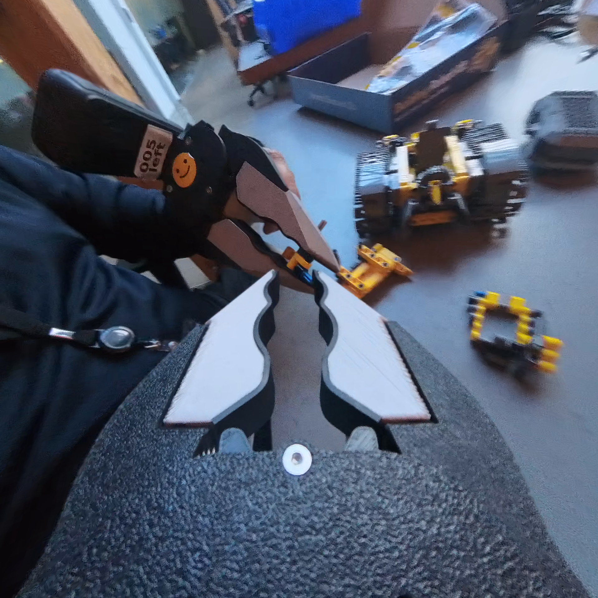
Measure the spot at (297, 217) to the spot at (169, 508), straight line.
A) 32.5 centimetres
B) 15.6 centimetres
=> B
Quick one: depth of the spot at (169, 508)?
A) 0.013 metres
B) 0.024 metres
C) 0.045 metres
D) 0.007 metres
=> C
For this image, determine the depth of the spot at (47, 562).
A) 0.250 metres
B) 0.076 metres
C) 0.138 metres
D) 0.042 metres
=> D
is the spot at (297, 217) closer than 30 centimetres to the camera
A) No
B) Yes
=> B
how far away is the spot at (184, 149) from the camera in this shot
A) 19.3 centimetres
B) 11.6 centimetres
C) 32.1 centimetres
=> A
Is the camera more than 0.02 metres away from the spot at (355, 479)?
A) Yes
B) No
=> A
